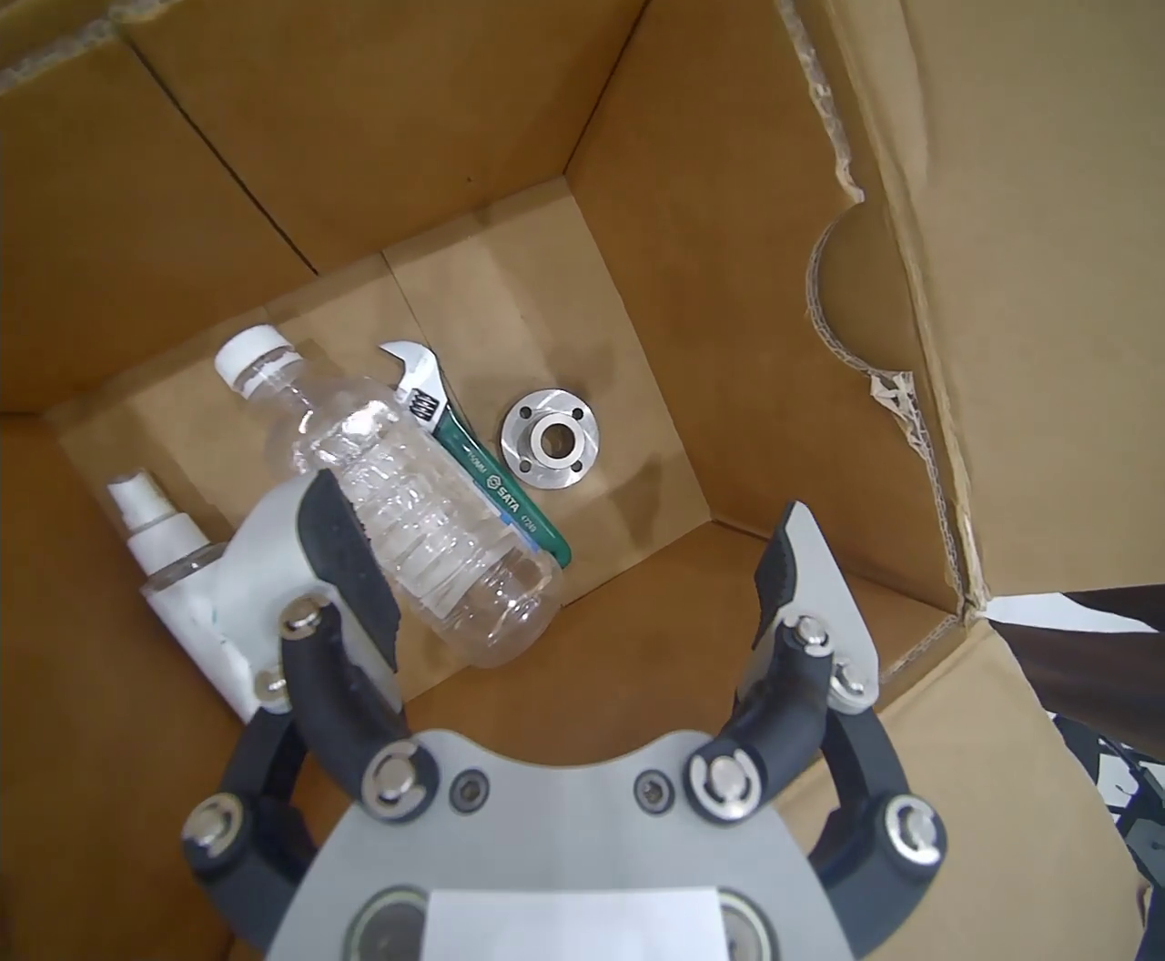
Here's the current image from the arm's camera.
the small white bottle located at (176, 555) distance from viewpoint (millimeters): 183
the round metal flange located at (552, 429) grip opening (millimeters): 56
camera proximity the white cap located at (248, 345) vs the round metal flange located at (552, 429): white cap
